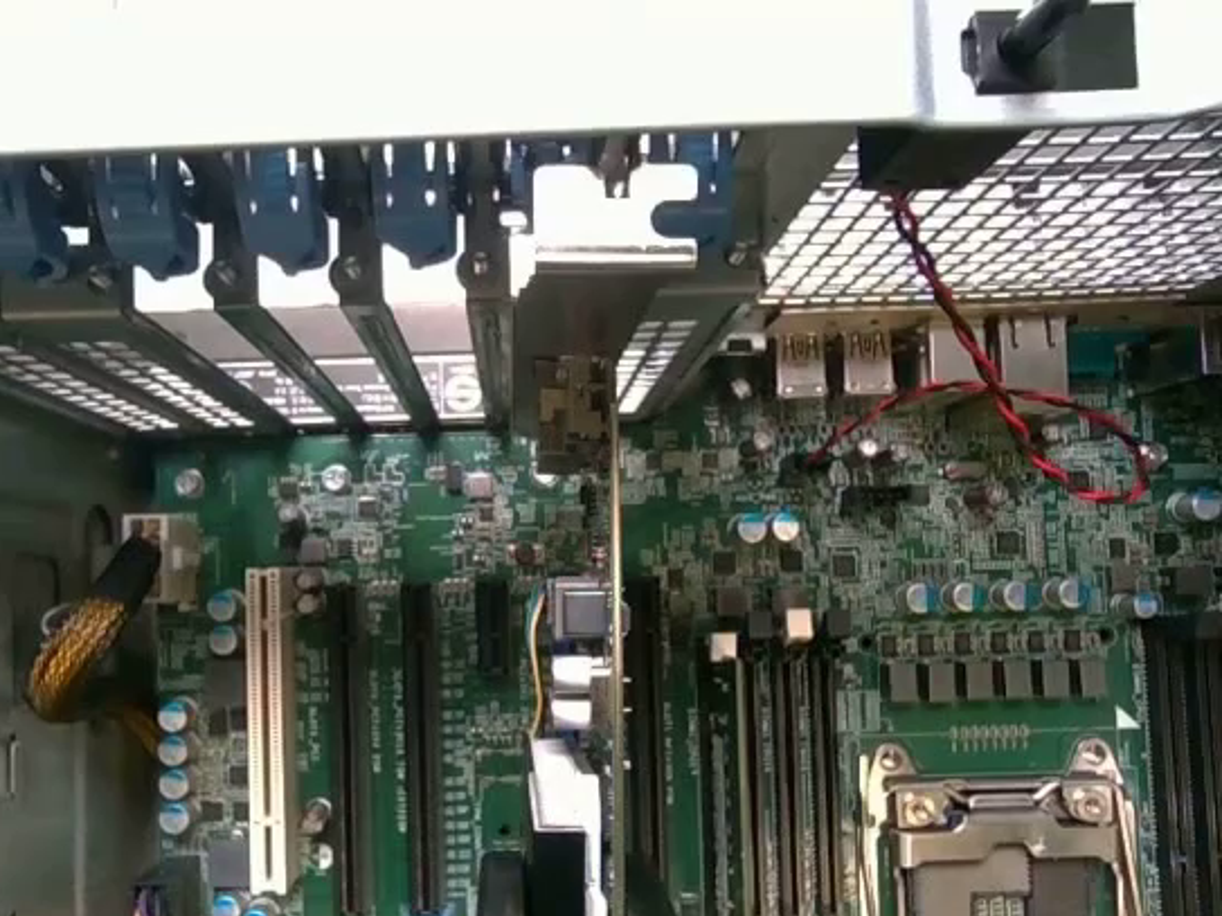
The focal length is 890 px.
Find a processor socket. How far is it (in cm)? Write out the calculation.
Location: (995, 899)
Edges: (868, 911), (1140, 901)
Size in pixels = √((1140 − 868)² + (911 − 901)²) = 272 px
Real size ≈ 7.4 cm
Depth = focal length × real size ÷ size in pixels = 890 × 7.4 ÷ 272 = 24.2 cm
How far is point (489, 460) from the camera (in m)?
0.25
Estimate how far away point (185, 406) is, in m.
0.21
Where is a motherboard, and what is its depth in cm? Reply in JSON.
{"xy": [840, 516], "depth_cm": 24.6}
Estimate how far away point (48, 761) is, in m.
0.20
